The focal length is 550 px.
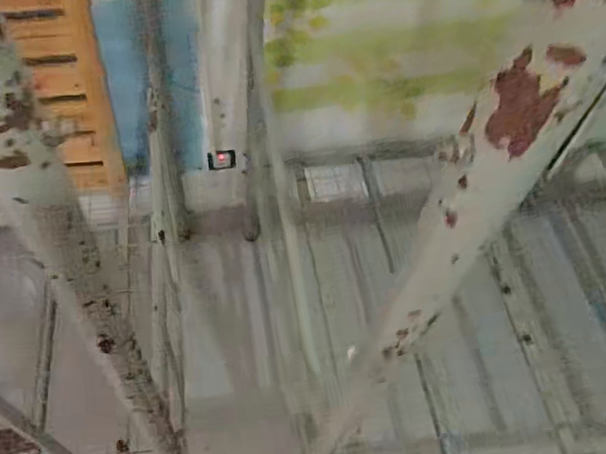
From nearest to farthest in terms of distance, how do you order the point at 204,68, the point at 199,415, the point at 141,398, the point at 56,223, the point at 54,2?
the point at 56,223 < the point at 54,2 < the point at 141,398 < the point at 204,68 < the point at 199,415

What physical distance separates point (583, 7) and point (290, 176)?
153.1 cm

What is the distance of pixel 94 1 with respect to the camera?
113.0cm

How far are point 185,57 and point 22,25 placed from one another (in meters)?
0.386

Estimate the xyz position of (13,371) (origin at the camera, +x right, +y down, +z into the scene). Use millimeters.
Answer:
(-649, 326, 1144)

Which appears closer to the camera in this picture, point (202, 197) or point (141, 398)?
point (141, 398)

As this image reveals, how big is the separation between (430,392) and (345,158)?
0.683 metres

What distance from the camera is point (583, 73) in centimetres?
20.0

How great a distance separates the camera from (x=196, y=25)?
1.266 meters

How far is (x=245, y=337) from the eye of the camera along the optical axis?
1855 mm

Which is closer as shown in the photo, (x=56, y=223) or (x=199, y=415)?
(x=56, y=223)

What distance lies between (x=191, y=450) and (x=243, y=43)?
1.115 m

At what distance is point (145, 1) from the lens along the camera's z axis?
117.7 centimetres

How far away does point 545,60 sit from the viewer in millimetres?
201

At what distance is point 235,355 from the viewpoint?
6.024 ft

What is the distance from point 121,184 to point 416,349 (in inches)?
34.55

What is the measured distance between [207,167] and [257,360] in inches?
26.05

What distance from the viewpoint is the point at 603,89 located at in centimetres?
21.3

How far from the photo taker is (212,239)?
5.967 ft

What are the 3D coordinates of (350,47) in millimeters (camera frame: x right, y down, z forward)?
(109, -443, 1427)

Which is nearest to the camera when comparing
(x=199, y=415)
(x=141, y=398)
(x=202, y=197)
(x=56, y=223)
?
(x=56, y=223)

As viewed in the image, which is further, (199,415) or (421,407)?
(199,415)

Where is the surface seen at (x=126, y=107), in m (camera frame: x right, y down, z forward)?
(-0.441, -0.298, 1.341)
